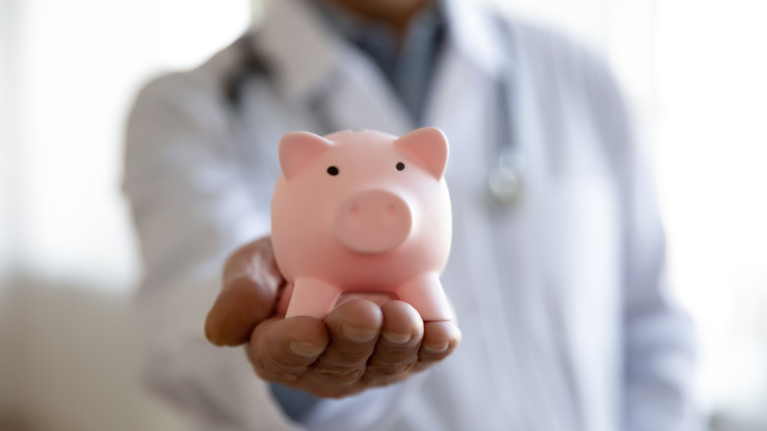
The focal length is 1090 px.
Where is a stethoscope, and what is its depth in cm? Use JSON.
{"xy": [507, 148], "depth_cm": 90.1}
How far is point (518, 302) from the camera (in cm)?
91.5
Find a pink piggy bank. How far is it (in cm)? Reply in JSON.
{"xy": [362, 217], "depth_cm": 52.8}
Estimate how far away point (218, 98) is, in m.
0.910
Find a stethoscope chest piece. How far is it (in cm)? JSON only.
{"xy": [507, 179], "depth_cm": 87.9}
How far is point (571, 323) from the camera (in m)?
0.918
